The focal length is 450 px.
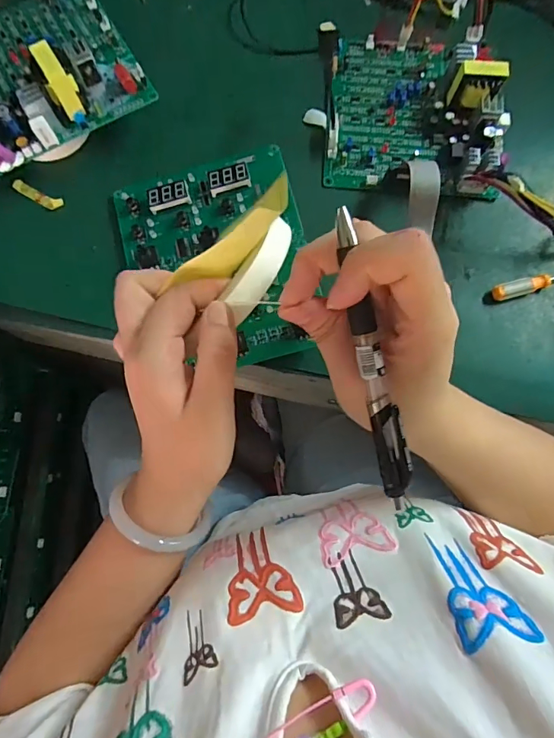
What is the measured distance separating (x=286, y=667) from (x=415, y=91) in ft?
1.676

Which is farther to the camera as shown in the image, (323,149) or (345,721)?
(323,149)

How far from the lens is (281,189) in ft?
1.385

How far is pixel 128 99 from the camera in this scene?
42.3 cm

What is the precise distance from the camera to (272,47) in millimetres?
475

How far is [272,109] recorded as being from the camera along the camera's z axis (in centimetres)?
46.0

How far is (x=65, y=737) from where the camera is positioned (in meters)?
0.223

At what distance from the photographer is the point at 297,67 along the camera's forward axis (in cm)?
47.5

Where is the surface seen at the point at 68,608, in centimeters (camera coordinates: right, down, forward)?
(-13.1, 15.1, 28.2)

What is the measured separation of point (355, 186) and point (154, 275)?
27.7 centimetres

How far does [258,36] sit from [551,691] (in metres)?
0.584

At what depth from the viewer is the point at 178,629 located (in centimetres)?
24.1

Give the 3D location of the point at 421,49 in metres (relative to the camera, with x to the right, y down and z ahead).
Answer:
(0.151, -0.333, 0.467)

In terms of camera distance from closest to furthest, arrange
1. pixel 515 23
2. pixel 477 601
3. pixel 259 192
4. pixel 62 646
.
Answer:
pixel 477 601
pixel 62 646
pixel 259 192
pixel 515 23

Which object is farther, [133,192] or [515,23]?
[515,23]

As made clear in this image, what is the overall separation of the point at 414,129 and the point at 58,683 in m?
0.542

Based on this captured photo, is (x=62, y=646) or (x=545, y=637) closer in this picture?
(x=545, y=637)

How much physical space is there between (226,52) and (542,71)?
34.2cm

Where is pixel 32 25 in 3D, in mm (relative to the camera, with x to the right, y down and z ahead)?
(-245, -344, 448)

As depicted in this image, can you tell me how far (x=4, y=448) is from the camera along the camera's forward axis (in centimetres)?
61.1

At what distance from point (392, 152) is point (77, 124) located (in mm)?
305

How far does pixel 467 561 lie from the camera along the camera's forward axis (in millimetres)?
244

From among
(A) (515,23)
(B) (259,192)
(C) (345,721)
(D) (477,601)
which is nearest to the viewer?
(C) (345,721)
